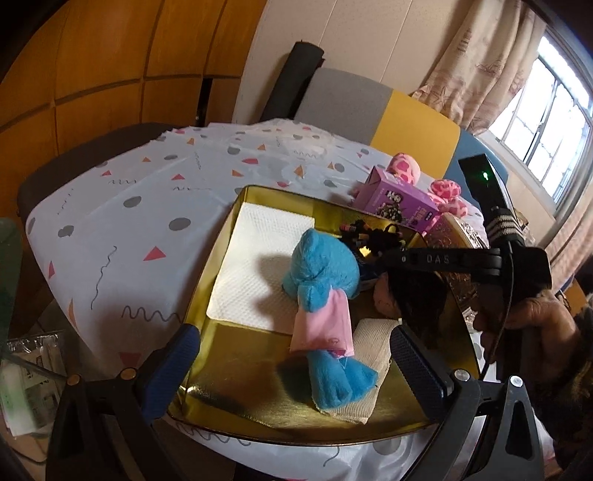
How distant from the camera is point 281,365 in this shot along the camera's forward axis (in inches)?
7.22

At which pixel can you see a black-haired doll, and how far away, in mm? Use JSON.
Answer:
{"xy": [411, 296], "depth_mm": 218}

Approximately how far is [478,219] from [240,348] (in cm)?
87.4

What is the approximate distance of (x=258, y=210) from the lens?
284 millimetres

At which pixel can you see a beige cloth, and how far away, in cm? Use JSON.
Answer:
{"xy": [370, 355], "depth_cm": 18.6}

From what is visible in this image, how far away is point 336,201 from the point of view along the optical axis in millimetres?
413

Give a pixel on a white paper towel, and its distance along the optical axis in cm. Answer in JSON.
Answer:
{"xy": [259, 255], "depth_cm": 26.2}

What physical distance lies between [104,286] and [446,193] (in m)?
0.59

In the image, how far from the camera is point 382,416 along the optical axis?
165 mm

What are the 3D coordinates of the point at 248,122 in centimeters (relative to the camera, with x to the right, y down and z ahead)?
(-30.3, -89.4, 128.4)

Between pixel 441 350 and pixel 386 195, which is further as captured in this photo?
pixel 386 195

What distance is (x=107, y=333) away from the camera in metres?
0.15

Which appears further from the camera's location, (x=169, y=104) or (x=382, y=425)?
(x=169, y=104)

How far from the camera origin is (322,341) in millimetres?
150

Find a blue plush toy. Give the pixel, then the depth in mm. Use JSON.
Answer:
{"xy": [322, 273], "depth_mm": 186}

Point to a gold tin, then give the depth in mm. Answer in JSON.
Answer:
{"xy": [207, 296], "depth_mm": 194}

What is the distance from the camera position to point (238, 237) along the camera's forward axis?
0.27 meters

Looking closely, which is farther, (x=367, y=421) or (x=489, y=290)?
(x=367, y=421)

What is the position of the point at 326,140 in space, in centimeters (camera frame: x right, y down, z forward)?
(10.9, -40.8, 70.8)

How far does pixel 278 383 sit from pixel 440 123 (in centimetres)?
117.4

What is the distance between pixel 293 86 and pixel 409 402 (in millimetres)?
1263

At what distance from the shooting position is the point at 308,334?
0.15m
